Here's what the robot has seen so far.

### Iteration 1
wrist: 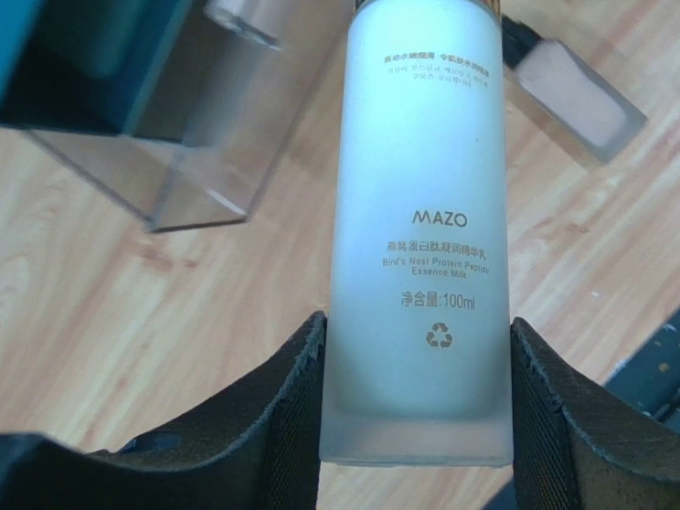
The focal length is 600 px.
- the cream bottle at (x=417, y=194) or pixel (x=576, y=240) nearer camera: cream bottle at (x=417, y=194)
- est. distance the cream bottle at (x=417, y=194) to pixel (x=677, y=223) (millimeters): 241
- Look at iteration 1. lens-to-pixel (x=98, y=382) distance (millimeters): 487

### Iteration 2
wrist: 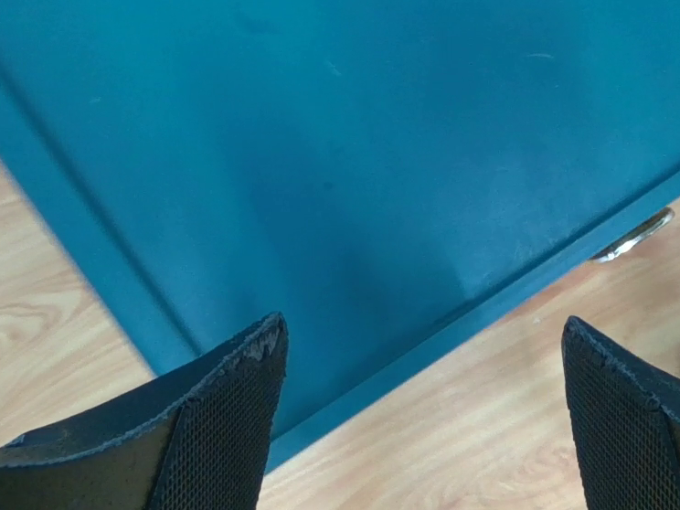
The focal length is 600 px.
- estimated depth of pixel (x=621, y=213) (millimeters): 187
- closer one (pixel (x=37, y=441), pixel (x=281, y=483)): pixel (x=37, y=441)
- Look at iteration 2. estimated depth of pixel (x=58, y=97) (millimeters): 186
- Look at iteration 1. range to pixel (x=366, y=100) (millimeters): 143
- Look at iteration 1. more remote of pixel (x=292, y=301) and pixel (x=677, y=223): pixel (x=292, y=301)
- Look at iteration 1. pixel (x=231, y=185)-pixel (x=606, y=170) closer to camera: pixel (x=606, y=170)
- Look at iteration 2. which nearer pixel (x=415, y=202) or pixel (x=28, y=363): pixel (x=415, y=202)
